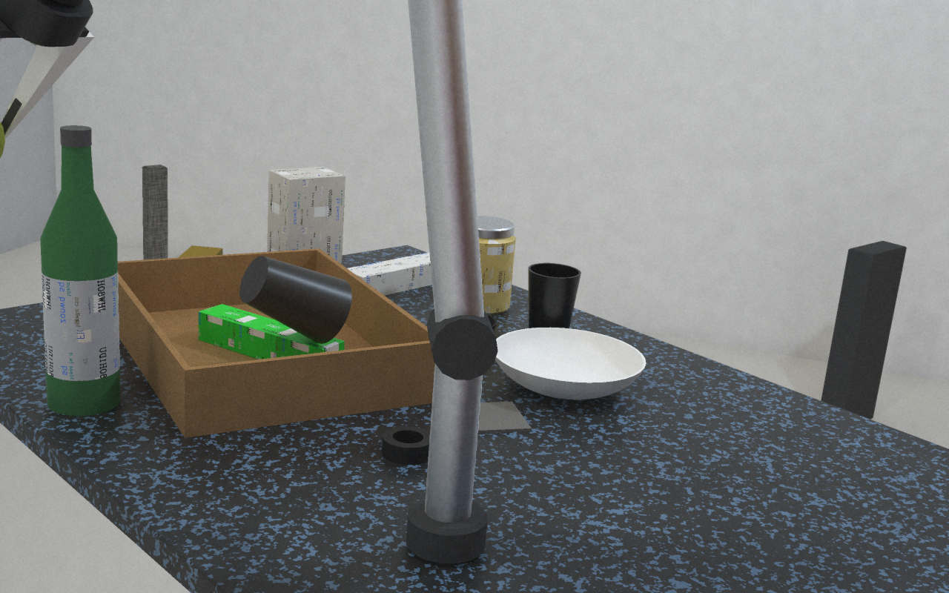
please estimate depth for the bottle near 80,290
Measure in metres.
About 1.16 m
How far from the spot at pixel 257,194 is the cup near 297,297 (metres)?
About 3.52 m
How far back from the lens is the bowl near 569,362 (metres)?
About 1.45 m
How much distance separates the camera from the cup near 297,297 (metres)?
About 1.28 m
How far does the spot at pixel 38,283 lie from the point of view of this shot (metres)?
About 4.38 m
depth of the spot at pixel 334,289
Measure in metres.
About 1.31 m
the depth at the spot at pixel 257,194 (metres)?
About 4.71 m
How far is the spot at pixel 175,353 from me, looking through this camera (metres)?
About 1.19 m
